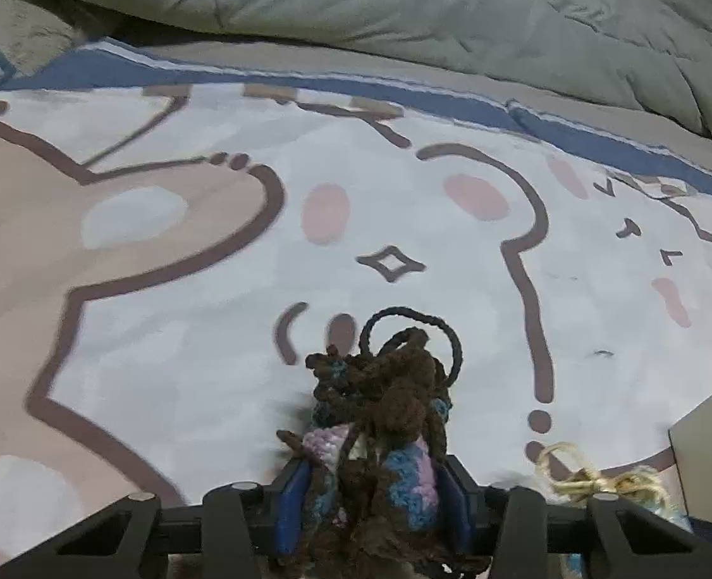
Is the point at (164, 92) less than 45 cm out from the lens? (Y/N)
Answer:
Y
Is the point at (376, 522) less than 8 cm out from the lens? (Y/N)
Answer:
N
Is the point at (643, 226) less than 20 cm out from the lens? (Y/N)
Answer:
N
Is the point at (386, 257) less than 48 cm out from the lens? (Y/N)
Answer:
Y
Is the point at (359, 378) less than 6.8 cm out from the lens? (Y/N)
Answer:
N
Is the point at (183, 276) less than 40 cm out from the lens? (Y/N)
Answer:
Y
